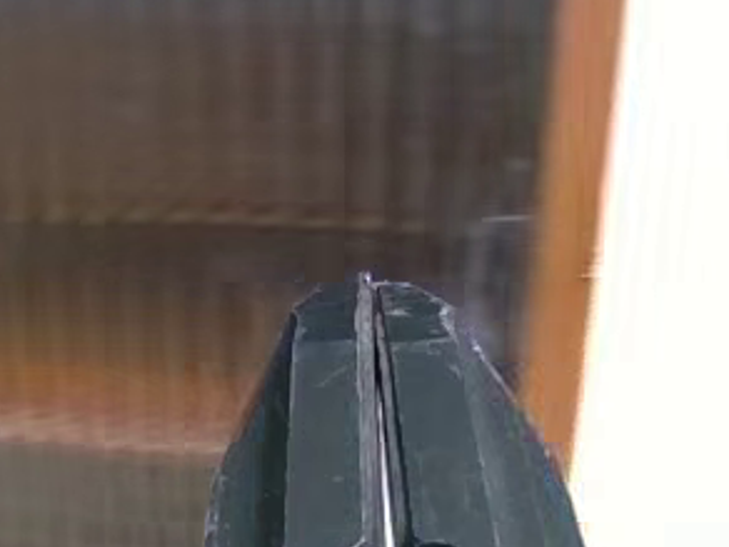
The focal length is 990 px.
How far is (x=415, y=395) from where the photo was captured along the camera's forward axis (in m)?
0.08

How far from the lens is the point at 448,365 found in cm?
8.7

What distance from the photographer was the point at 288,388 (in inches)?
3.39

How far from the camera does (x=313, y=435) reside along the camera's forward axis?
0.08 metres

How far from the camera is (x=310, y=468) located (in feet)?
0.25

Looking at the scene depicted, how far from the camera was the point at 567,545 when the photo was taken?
0.244ft

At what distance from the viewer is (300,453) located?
7.8cm

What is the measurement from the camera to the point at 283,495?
2.97 inches

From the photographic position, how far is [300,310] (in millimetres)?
99
